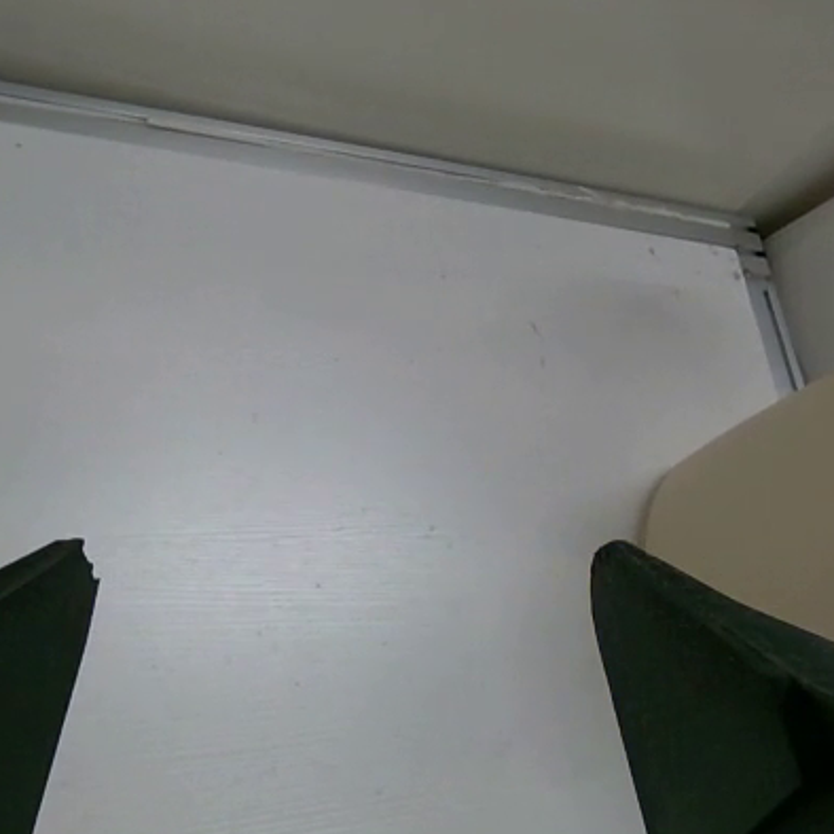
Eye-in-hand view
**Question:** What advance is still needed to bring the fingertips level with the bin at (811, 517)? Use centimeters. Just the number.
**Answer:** 19.7

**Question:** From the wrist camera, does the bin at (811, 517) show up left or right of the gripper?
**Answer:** right

